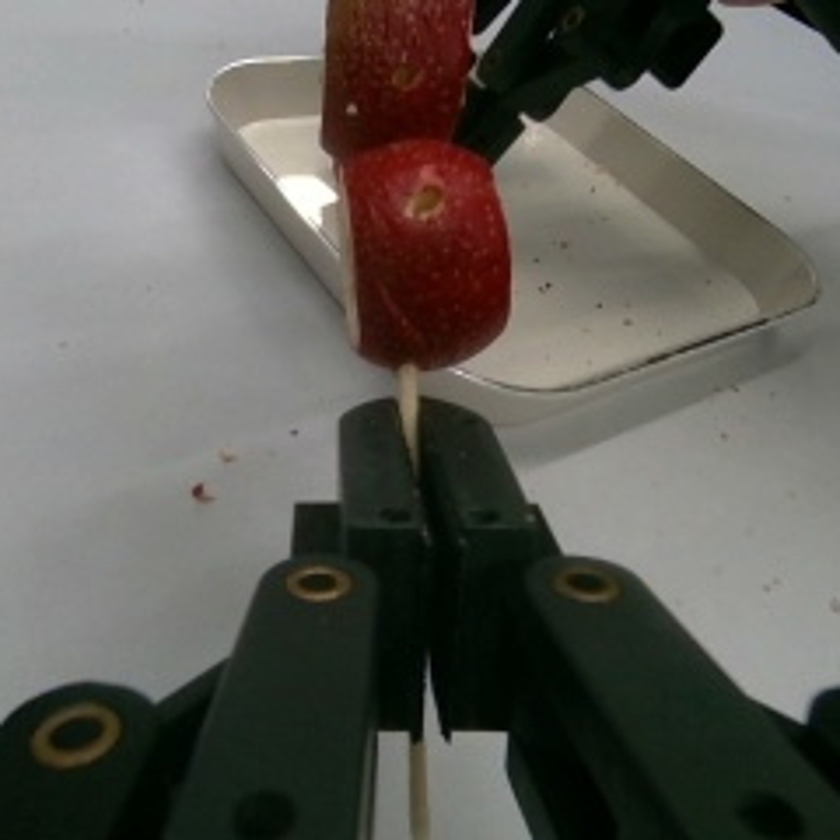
(1) Out of the tray @ column 656, row 271 and the red strawberry slice @ column 425, row 232, which is closer in?
Solution: The red strawberry slice
(2) Edge to edge, how wide is the red strawberry slice @ column 425, row 232? Roughly is fine. Don't use digits.
Solution: Nineteen millimetres
(3) what's the real distance the red strawberry slice @ column 425, row 232 to the tray @ column 656, row 271
Roughly is fine. Don't use digits.
Solution: One hundred seventy-five millimetres
